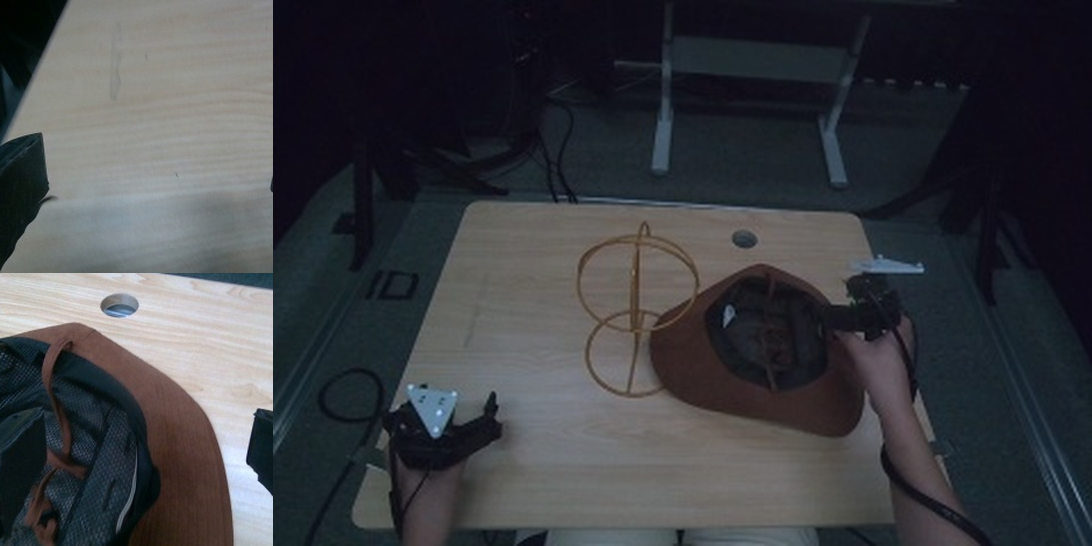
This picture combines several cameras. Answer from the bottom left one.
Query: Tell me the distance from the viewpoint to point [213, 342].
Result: Close to 0.295 meters.
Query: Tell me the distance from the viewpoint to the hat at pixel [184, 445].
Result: Close to 0.209 meters.
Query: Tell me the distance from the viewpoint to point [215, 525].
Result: Close to 0.189 meters.
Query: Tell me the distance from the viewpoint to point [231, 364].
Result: Close to 0.279 meters.
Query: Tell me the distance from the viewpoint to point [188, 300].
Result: Close to 0.335 meters.
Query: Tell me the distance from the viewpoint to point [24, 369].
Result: Close to 0.202 meters.
